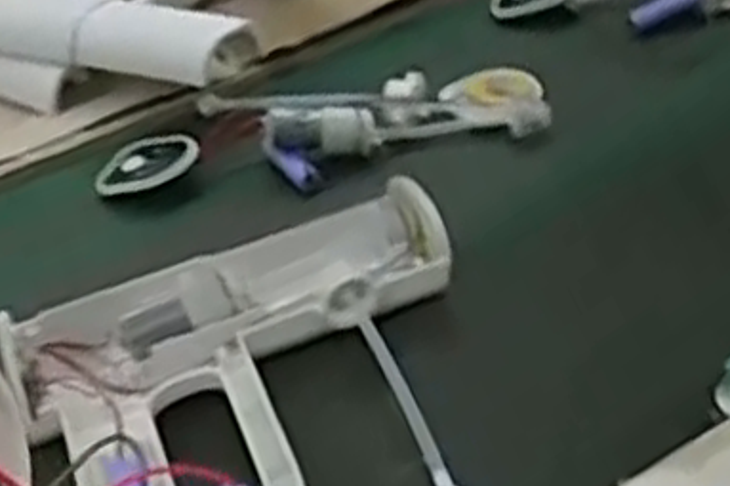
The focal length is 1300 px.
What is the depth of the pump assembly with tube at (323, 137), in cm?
75.4
